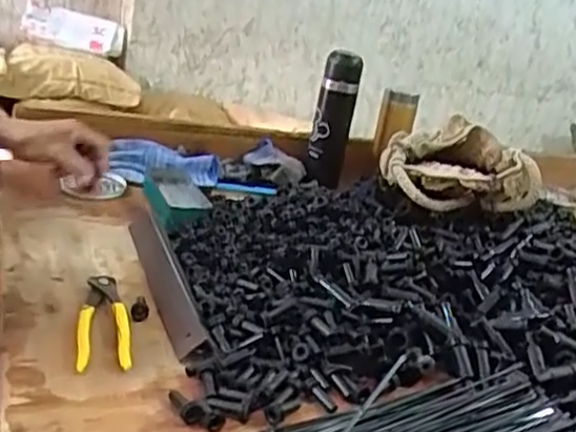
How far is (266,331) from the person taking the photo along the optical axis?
2.333ft

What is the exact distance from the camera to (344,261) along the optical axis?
86.1 cm

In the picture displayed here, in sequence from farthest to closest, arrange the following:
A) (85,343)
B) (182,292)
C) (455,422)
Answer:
(182,292) → (85,343) → (455,422)

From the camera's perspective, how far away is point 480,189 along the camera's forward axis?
1.026 m

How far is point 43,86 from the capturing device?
227.6cm

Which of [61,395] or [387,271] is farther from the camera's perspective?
[387,271]

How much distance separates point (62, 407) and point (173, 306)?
0.180 metres

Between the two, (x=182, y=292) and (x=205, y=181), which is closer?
(x=182, y=292)

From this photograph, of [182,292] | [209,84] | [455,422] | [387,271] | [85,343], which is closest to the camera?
[455,422]

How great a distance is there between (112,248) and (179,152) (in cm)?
32.2

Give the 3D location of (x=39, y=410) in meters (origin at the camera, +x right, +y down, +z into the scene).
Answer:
(-0.202, 0.159, 0.585)

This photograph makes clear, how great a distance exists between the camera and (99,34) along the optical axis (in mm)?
2513

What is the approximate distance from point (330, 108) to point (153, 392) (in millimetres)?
667

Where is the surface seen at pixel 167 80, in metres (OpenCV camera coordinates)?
(-0.440, -0.498, 2.621)

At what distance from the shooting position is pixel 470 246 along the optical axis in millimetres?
962

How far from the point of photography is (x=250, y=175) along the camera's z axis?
3.853 ft

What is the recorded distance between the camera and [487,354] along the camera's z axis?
726mm

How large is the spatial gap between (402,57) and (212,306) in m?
2.310

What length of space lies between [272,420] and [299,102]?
7.795 feet

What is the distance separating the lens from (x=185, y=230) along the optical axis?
36.13 inches

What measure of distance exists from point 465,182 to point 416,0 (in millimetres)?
1870

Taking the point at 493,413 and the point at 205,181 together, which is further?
the point at 205,181

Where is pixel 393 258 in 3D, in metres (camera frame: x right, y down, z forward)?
(0.131, 0.052, 0.869)
